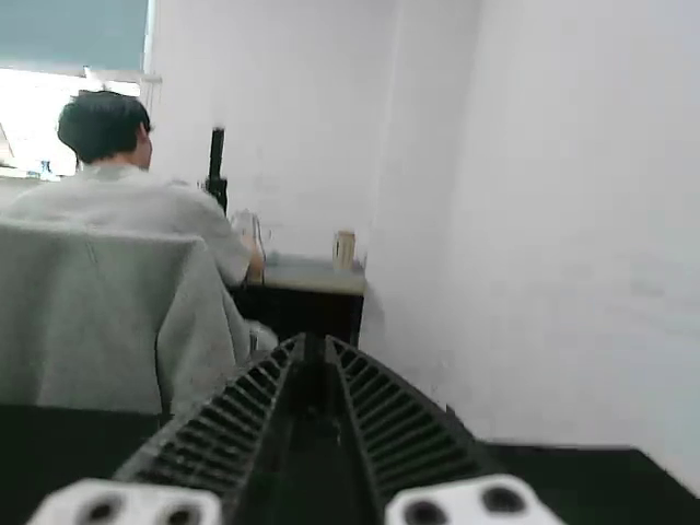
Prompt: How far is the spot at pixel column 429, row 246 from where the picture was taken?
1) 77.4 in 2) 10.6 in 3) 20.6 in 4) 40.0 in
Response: 1) 77.4 in

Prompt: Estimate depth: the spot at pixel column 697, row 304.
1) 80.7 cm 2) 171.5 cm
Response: 1) 80.7 cm

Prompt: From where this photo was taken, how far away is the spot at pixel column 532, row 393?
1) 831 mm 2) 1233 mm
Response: 2) 1233 mm

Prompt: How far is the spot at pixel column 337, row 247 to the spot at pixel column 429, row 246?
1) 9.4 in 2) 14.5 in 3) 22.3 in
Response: 3) 22.3 in

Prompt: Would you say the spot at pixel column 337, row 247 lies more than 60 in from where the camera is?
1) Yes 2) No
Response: 1) Yes

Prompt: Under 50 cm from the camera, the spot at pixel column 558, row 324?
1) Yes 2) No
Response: 2) No

